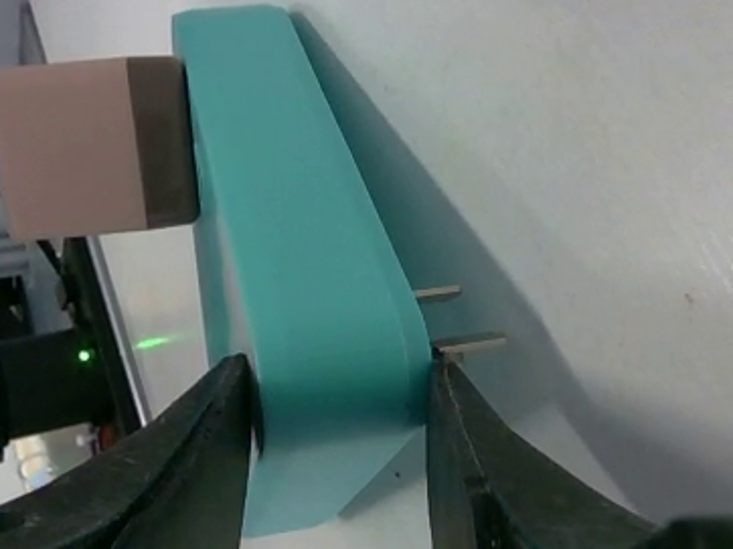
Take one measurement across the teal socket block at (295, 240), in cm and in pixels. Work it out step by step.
Actual span ~ 12.5 cm
Edge pixels: (247, 8), (350, 499)
Apparent span = sqrt((350 - 247)**2 + (499 - 8)**2) = 502 px
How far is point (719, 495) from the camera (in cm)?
12.0
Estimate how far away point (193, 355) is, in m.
0.37
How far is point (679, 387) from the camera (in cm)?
12.4
